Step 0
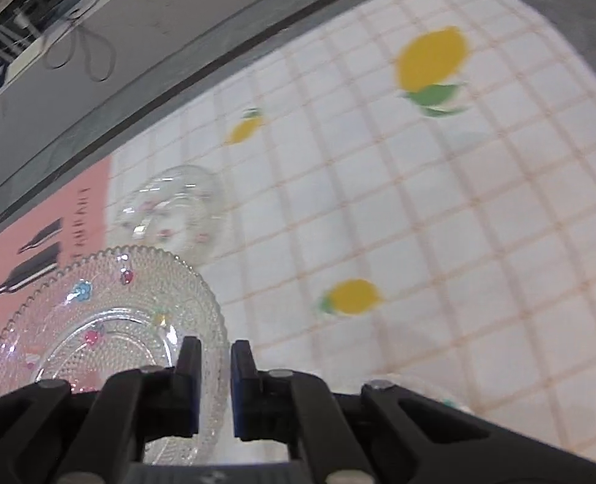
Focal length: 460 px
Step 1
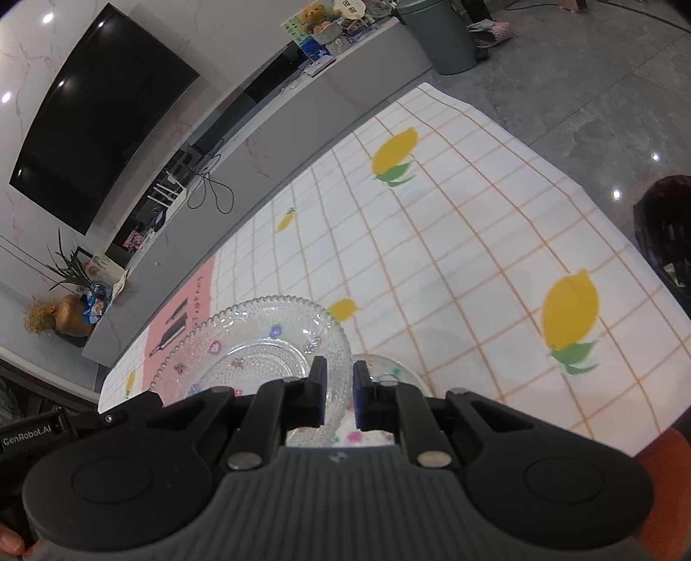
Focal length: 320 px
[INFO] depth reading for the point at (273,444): 0.062 metres
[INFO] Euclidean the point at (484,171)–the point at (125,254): 2.274 metres
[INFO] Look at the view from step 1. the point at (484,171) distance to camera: 0.323 metres
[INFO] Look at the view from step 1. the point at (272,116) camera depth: 1.327 metres
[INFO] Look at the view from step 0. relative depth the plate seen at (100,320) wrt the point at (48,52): -1.108 metres
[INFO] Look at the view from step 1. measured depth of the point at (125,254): 1.876 metres
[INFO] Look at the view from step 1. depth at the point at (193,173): 1.598 metres
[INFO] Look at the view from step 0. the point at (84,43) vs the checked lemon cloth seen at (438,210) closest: The checked lemon cloth seen at (438,210)
